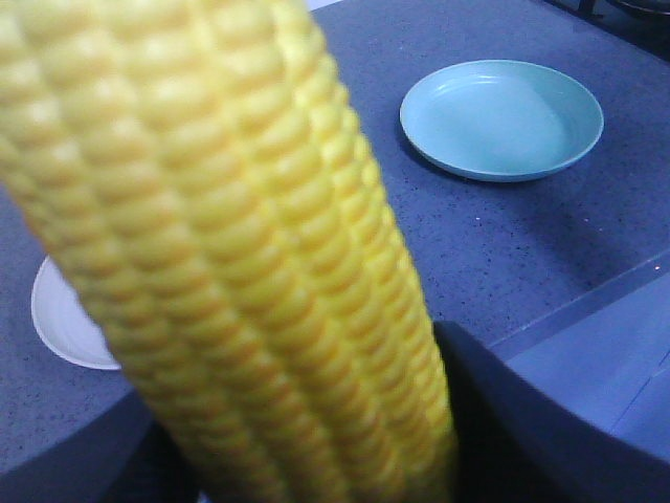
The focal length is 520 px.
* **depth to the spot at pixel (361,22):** 771mm
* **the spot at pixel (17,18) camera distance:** 54mm
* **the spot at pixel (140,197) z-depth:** 61mm
